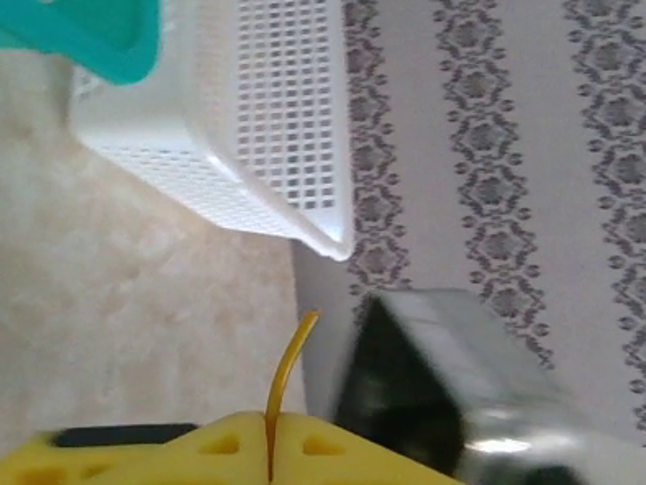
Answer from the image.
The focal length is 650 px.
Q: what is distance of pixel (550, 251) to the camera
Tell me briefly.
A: Roughly 26.7 inches.
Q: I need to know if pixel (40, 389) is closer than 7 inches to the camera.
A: No.
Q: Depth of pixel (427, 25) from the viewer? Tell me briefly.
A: Somewhere near 29.1 inches.
